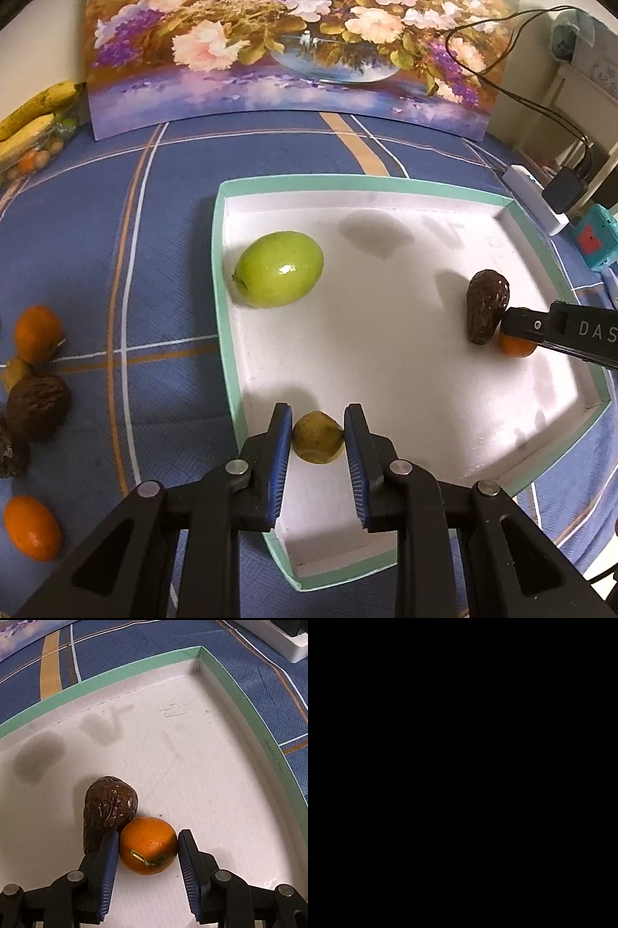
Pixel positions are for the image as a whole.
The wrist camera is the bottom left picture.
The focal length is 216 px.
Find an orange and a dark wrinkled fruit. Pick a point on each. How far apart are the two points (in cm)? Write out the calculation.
Orange: pixel (149, 845), depth ≈ 11.0 cm
Dark wrinkled fruit: pixel (110, 812), depth ≈ 12.7 cm
Difference across the image ≈ 2.7 cm
Depth difference = 12.7 − 11.0 = 1.7 cm
Distance = √(difference across the image² + depth difference²) = √(2.7² + 1.7²) = 3.2 cm
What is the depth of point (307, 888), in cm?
11.1
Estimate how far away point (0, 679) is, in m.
0.237
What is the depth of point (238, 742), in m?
0.157
